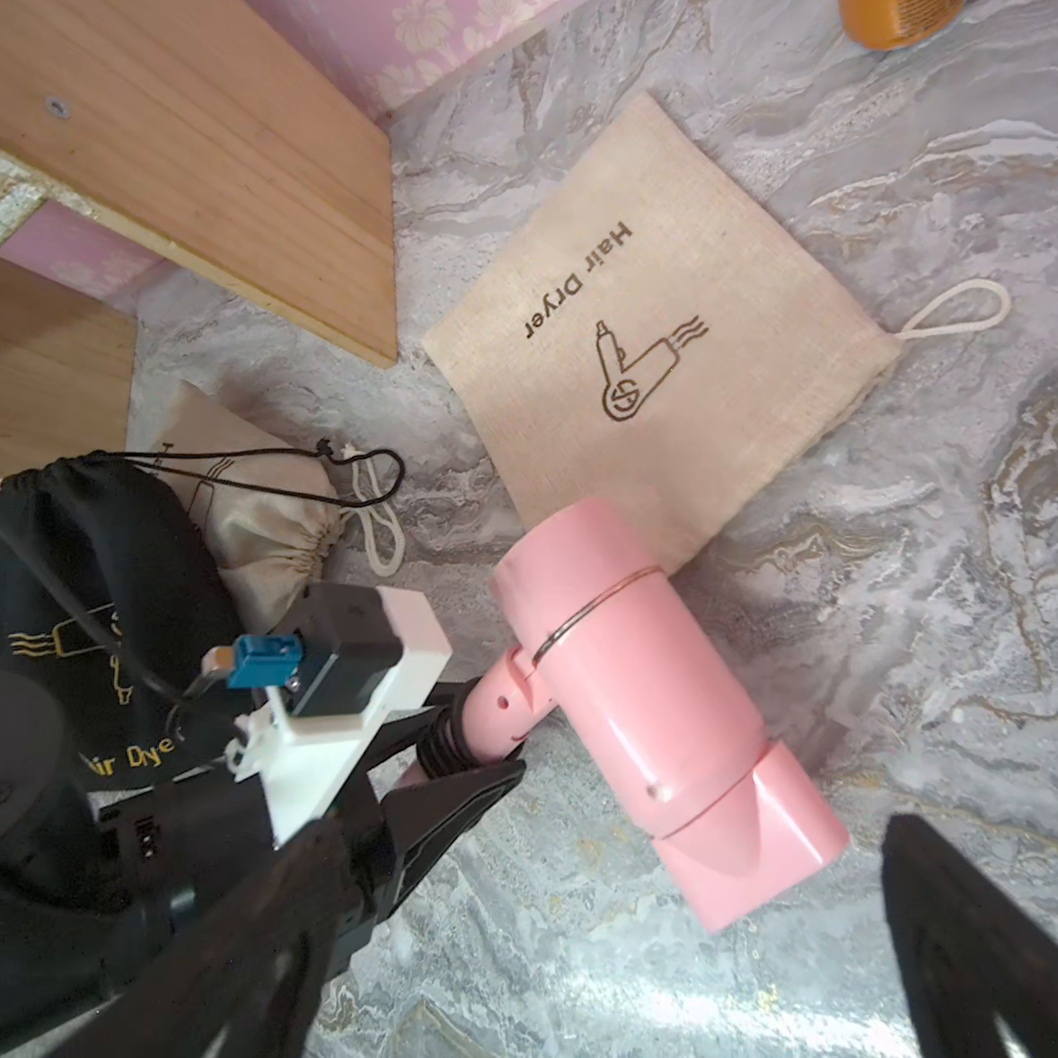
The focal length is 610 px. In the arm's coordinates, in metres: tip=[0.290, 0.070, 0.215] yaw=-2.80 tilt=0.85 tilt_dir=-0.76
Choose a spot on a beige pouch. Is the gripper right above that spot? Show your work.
Beige pouch: pixel (653, 352)
Going straight down, the gripper lands at: (792, 762)
Error right in the image ~ -0.073 m
Error up in the image ~ 0.198 m
Image right, in the arm's axes = (cos(yaw), sin(yaw)) = (cos(-2.80), sin(-2.80)) = (-0.942, -0.335)
Image up, in the arm's axes = (-sin(yaw), cos(yaw)) = (0.335, -0.942)
Move = error right * image right + error up * image up = -0.073 * (-0.942, -0.335) + 0.198 * (0.335, -0.942) = (0.135, -0.162) m
Target = tip + move = (0.290, 0.070) + (0.135, -0.162) = (0.425, -0.092) m
Length of the move = sqrt(0.135**2 + (-0.162)**2) = 0.211 m
Lined up (within 0.02 m)? 0.211 >= 0.02, so no
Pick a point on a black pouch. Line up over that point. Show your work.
Black pouch: pixel (91, 509)
Going straight down, the gripper lands at: (792, 762)
Error right in the image ~ -0.386 m
Error up in the image ~ 0.116 m
Image right, in the arm's axes = (cos(yaw), sin(yaw)) = (cos(-2.80), sin(-2.80)) = (-0.942, -0.335)
Image up, in the arm's axes = (-sin(yaw), cos(yaw)) = (0.335, -0.942)
Move = error right * image right + error up * image up = -0.386 * (-0.942, -0.335) + 0.116 * (0.335, -0.942) = (0.402, 0.020) m
Target = tip + move = (0.290, 0.070) + (0.402, 0.020) = (0.692, 0.090) m
Length of the move = sqrt(0.402**2 + 0.020**2) = 0.402 m
Lined up before the move (within 0.02 m)? 0.402 >= 0.02, so no
